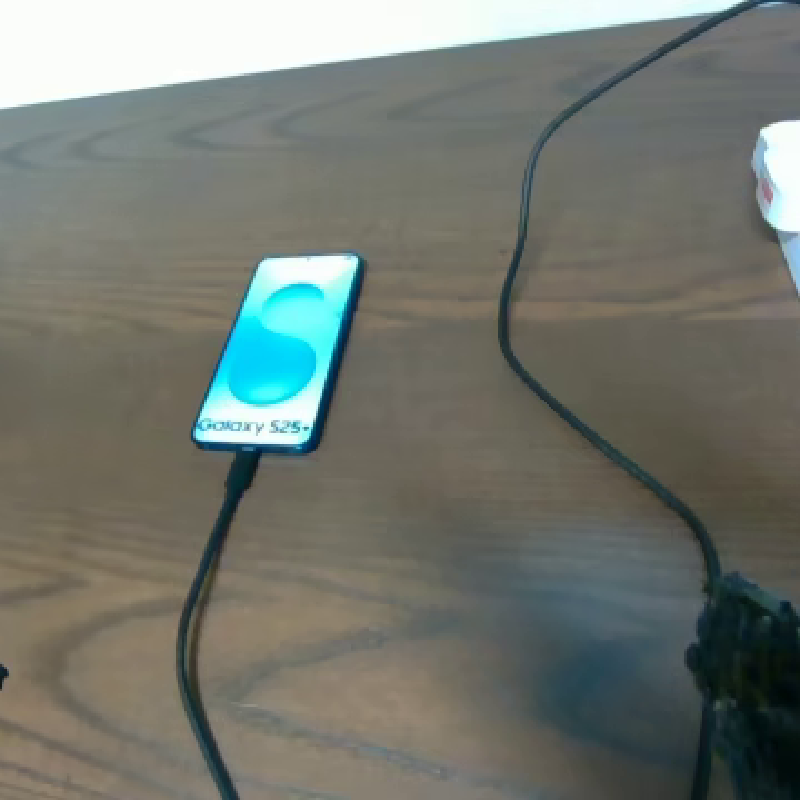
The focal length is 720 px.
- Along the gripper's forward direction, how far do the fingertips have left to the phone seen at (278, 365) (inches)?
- 12.9 inches ahead.
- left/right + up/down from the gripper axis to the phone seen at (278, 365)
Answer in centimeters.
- It's 2.0 centimeters left and 9.2 centimeters down.
